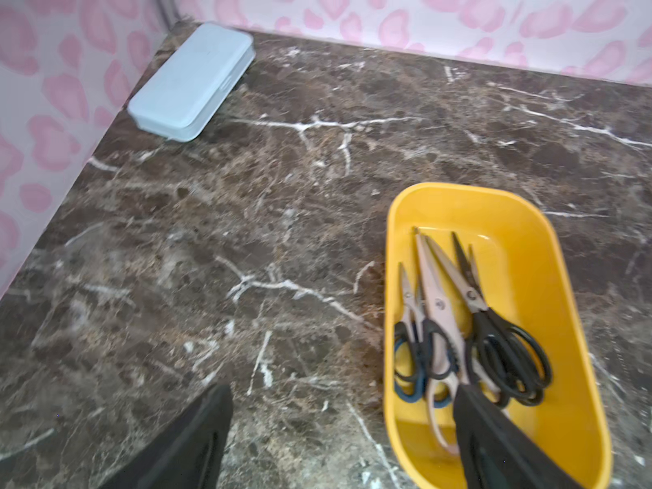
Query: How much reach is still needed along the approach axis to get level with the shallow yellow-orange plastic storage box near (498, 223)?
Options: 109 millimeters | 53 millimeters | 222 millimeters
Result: 222 millimeters
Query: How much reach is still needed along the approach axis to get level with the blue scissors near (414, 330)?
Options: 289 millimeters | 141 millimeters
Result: 141 millimeters
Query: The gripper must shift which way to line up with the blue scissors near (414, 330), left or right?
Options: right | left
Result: right
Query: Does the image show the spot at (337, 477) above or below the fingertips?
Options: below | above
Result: below
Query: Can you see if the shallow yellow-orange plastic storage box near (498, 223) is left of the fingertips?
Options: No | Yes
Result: No
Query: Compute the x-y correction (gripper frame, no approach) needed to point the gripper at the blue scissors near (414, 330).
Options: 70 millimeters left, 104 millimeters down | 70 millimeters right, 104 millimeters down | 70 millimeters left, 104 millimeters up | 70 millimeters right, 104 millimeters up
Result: 70 millimeters right, 104 millimeters down
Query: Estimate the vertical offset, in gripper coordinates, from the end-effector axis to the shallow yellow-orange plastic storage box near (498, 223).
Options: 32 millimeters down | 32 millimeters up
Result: 32 millimeters down
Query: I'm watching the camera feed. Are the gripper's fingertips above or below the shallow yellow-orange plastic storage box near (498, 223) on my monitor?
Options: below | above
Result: below
